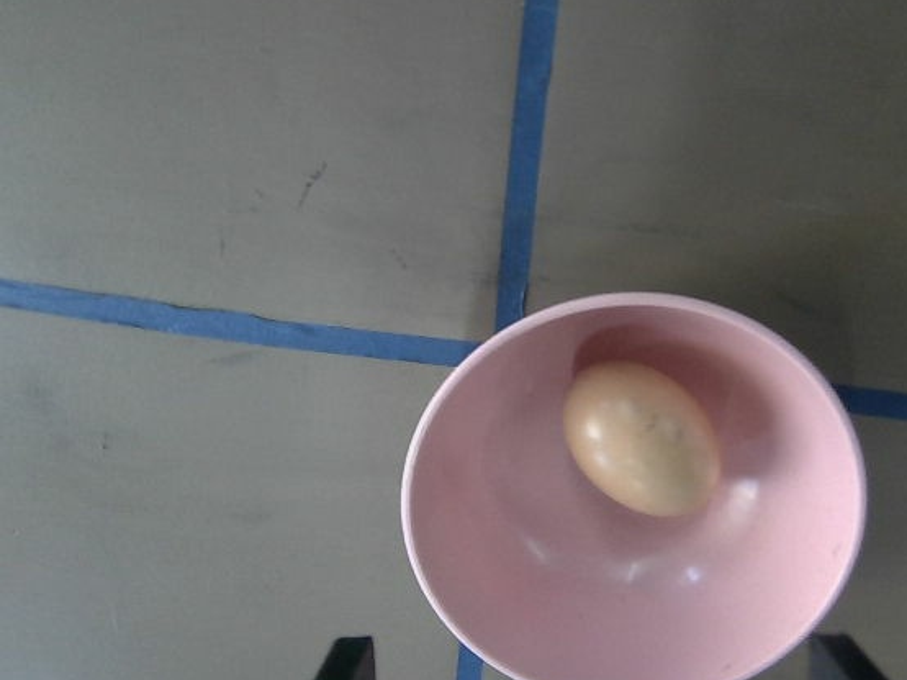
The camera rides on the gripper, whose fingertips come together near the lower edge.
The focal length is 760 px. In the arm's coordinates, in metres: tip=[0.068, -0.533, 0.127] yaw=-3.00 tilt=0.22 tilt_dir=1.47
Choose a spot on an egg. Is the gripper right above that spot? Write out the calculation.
Egg: pixel (642, 436)
Where the gripper would land: (580, 472)
Offset right in the image: about 0.019 m
Offset up in the image: about 0.015 m
Image right, in the arm's axes = (cos(yaw), sin(yaw)) = (cos(-3.00), sin(-3.00)) = (-0.990, -0.141)
Image up, in the arm's axes = (-sin(yaw), cos(yaw)) = (0.141, -0.990)
Move = offset right * image right + offset up * image up = 0.019 * (-0.990, -0.141) + 0.015 * (0.141, -0.990) = (-0.017, -0.018) m
Goal = tip + move = (0.068, -0.533) + (-0.017, -0.018) = (0.051, -0.551) m
Length of the move = sqrt((-0.017)^2 + (-0.018)^2) = 0.025 m
Lined up (within 0.02 m)? 0.025 >= 0.02, so no
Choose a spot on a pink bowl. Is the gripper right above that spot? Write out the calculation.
Pink bowl: pixel (539, 613)
Where the gripper would land: (580, 472)
Offset right in the image: about -0.014 m
Offset up in the image: about -0.050 m
Image right, in the arm's axes = (cos(yaw), sin(yaw)) = (cos(-3.00), sin(-3.00)) = (-0.990, -0.141)
Image up, in the arm's axes = (-sin(yaw), cos(yaw)) = (0.141, -0.990)
Move = offset right * image right + offset up * image up = -0.014 * (-0.990, -0.141) + (-0.050) * (0.141, -0.990) = (0.007, 0.051) m
Goal = tip + move = (0.068, -0.533) + (0.007, 0.051) = (0.075, -0.482) m
Length of the move = sqrt(0.007^2 + 0.051^2) = 0.051 m
Lined up (within 0.02 m)? 0.051 >= 0.02, so no
